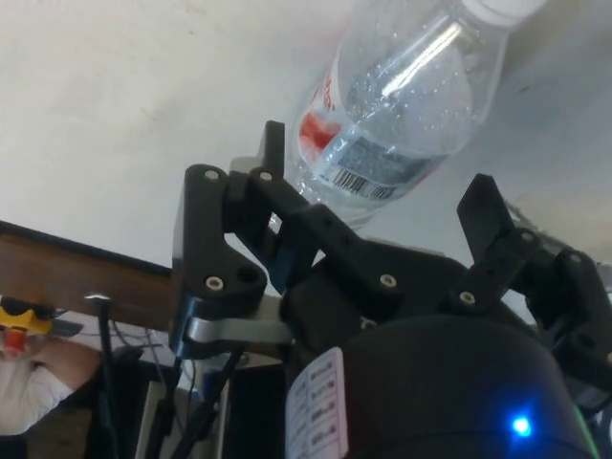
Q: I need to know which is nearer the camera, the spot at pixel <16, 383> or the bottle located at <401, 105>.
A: bottle located at <401, 105>
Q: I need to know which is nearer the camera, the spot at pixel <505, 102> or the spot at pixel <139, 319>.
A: spot at pixel <505, 102>
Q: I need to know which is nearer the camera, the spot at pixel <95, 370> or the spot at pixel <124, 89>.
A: spot at pixel <124, 89>
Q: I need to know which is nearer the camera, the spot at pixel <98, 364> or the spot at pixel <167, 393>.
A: spot at pixel <167, 393>
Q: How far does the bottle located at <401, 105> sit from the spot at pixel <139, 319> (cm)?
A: 99.3
